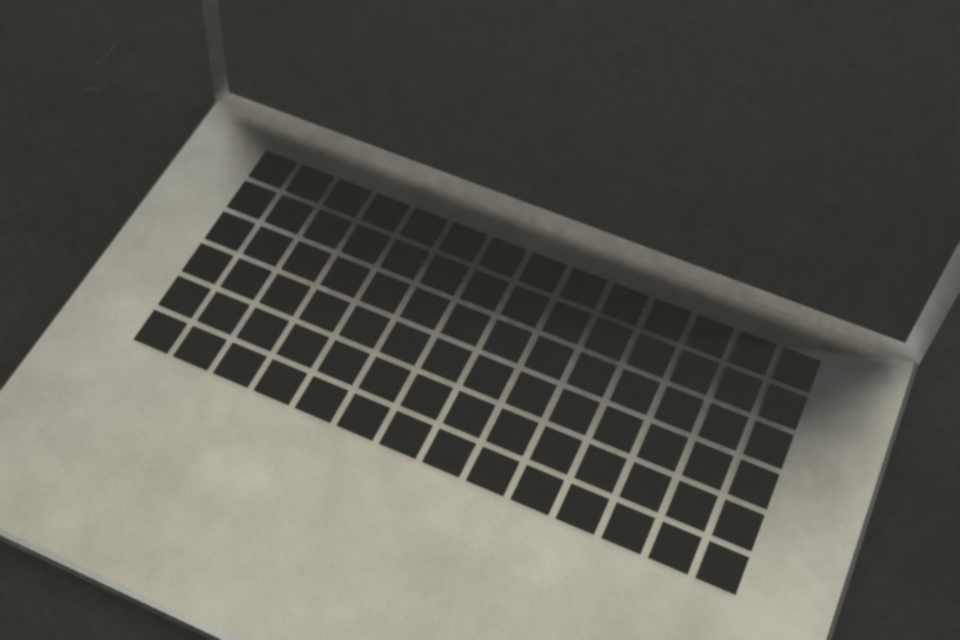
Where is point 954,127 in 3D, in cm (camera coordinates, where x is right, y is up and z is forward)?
(16.4, 6.7, 45.0)

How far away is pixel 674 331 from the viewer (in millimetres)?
545

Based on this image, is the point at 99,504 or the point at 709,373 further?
the point at 709,373

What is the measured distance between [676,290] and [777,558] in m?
0.125

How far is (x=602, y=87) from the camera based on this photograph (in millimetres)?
504

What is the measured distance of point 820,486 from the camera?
0.509 m

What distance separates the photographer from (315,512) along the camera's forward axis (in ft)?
1.640

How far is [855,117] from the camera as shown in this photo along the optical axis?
464mm

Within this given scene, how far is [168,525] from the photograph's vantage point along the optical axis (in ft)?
1.627

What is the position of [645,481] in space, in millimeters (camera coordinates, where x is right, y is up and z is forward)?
(65, -63, 508)

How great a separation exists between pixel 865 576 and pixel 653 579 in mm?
85

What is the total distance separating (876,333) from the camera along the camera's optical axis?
53.8 cm

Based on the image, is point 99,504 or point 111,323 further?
point 111,323

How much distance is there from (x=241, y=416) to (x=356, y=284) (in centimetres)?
7.7

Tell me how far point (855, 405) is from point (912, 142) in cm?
11.9

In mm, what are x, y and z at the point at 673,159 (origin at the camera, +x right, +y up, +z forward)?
(77, 64, 515)

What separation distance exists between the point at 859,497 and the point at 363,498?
19.3 cm

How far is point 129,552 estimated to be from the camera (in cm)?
49.0

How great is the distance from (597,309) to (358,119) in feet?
0.448

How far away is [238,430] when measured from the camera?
0.518 metres
